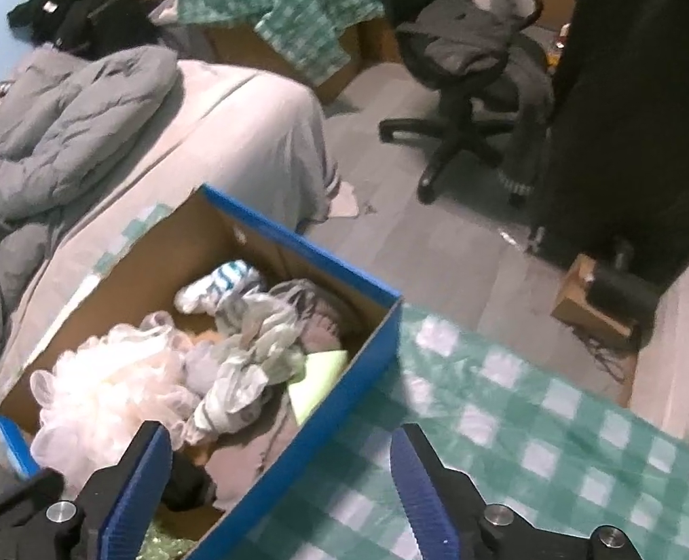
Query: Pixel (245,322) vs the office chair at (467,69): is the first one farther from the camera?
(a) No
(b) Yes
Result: a
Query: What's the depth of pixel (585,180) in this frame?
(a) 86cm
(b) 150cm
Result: a
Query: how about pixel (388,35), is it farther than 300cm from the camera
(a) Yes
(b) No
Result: b
